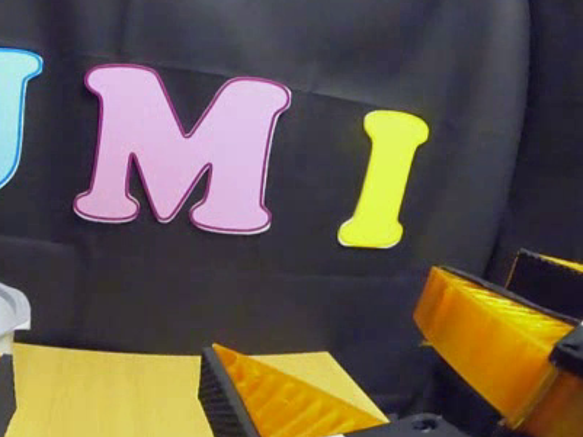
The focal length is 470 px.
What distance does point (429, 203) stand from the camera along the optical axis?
24.18 inches

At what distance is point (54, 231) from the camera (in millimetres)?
465

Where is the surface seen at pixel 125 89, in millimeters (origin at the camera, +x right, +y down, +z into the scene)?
(-172, -158, 456)

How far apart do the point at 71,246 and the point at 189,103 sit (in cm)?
22.5

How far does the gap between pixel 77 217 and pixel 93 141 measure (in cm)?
9.8

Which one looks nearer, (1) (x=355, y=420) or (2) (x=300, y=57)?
(1) (x=355, y=420)

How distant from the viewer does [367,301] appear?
623 mm

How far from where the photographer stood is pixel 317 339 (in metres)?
0.615

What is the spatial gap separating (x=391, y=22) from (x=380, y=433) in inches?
21.92

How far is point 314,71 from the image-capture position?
1.719ft

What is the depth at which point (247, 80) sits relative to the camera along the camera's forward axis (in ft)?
1.632

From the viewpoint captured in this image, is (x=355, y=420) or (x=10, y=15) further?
(x=10, y=15)

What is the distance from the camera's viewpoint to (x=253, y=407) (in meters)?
0.107

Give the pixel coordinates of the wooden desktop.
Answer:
[98,401]

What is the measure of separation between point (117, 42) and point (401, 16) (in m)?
0.358

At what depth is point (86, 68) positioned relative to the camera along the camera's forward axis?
435 millimetres

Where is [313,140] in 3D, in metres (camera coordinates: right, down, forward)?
(0.028, -0.102, 0.549)

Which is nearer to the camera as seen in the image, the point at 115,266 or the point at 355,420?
the point at 355,420
